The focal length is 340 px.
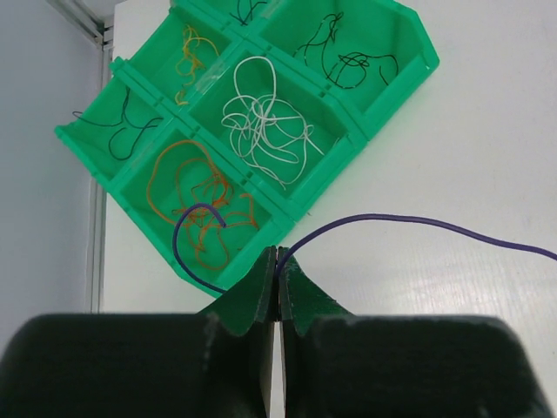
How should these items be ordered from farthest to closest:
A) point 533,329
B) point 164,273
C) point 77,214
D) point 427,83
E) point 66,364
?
point 77,214 > point 164,273 > point 427,83 > point 533,329 > point 66,364

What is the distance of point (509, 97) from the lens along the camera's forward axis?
0.38 metres

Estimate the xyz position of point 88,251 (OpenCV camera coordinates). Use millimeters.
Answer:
(-303, 58, 534)

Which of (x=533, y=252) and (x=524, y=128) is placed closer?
(x=533, y=252)

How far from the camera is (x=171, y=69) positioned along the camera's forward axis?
0.51m

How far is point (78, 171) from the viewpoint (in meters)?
0.55

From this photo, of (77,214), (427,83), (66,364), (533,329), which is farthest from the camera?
(77,214)

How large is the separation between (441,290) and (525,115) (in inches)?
8.30

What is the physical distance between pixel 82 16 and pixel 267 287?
2.288ft

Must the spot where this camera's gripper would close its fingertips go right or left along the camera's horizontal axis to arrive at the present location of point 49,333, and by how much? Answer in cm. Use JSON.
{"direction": "left", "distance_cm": 2.0}

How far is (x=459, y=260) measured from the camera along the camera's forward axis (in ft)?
1.15

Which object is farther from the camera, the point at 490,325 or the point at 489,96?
the point at 489,96

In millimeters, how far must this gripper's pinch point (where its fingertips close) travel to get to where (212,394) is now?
116

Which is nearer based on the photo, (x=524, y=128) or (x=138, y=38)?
(x=524, y=128)

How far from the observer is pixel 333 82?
0.43m

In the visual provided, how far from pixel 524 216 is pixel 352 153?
0.609 feet

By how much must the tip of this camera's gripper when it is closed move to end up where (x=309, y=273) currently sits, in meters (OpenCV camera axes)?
(0.035, 0.050, 0.241)

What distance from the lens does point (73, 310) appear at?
1.643 feet

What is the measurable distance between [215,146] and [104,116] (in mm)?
241

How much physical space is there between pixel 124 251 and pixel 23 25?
0.36 metres

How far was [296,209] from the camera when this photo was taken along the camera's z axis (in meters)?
0.37

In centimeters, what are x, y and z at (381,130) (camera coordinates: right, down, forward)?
(12.1, -10.0, 40.6)

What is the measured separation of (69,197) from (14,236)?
0.11 meters

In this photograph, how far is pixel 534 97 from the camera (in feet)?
1.21

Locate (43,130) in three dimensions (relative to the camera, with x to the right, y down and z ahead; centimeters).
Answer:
(-34.9, -12.4, 49.6)

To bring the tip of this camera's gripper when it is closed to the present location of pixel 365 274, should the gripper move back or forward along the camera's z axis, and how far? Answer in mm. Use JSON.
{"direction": "forward", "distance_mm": 223}

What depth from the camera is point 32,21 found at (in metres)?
0.51
